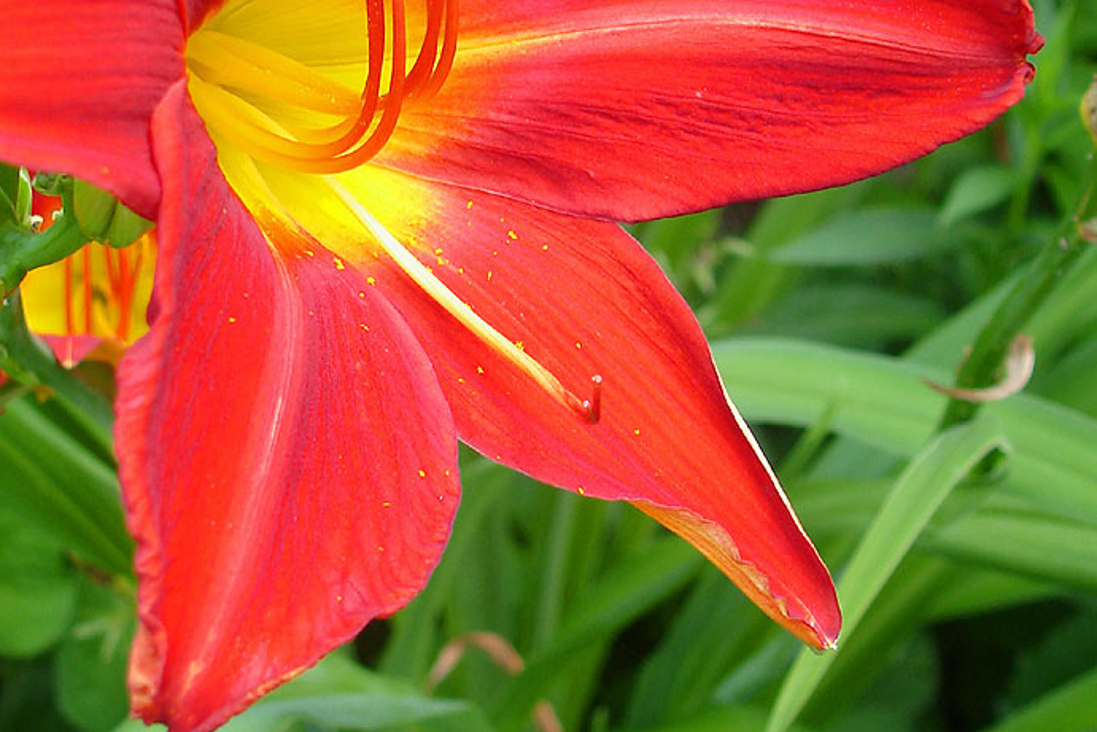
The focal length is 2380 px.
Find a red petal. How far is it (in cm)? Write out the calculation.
Pixel: (711, 24)
Endpoints: (406, 110), (1023, 0)
Size in pixels = √((1023 - 406)² + (110 - 0)²) = 627 px
True size ≈ 6.2 cm
Distance from the camera = focal length · true size / size in pixels = 2380 · 6.2 / 627 = 23.5 cm
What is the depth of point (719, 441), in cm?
23.2
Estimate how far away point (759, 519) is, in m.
0.226
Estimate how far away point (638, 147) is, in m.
0.238
